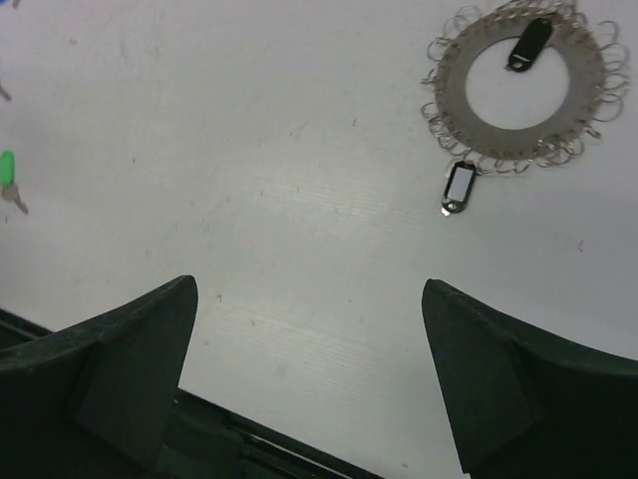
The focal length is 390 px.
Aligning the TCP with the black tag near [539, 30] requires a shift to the right.
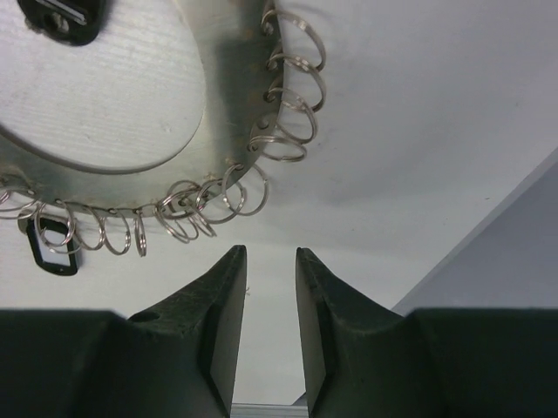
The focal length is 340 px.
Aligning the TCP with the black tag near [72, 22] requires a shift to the left.
